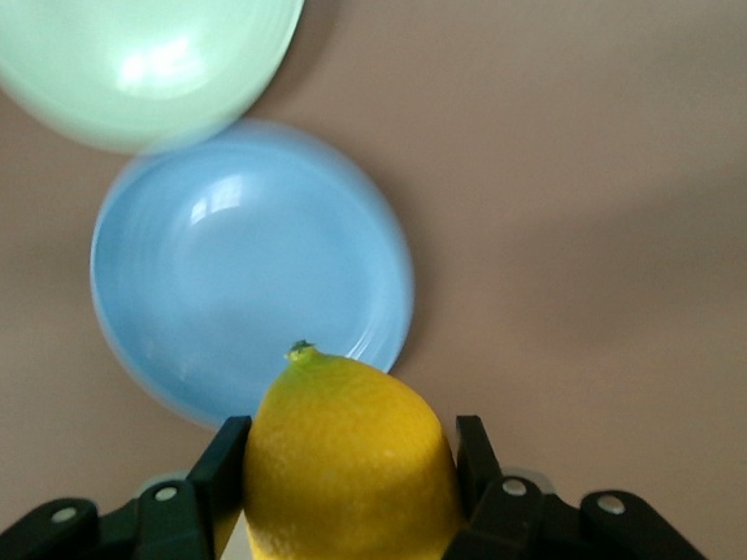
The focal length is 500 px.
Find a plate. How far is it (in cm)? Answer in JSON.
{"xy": [244, 242], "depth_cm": 31.1}
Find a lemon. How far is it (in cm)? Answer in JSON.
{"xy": [351, 474], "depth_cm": 12.0}
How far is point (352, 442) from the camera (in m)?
0.124
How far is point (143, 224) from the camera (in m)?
0.306
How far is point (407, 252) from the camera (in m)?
0.316
